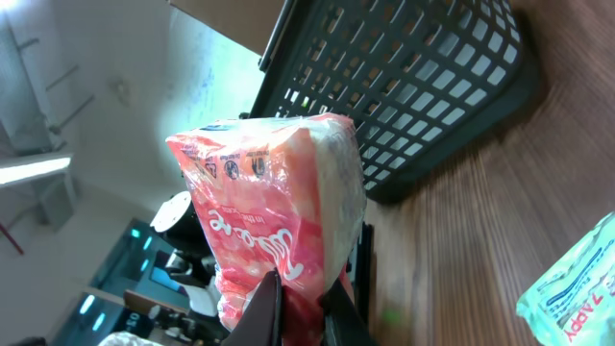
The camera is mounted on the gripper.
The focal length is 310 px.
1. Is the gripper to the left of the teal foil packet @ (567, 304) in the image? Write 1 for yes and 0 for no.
1
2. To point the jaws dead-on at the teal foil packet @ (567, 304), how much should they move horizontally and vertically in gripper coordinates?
Go 16 cm right and 8 cm down.
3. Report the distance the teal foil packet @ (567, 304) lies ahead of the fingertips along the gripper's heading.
Something like 7 cm.
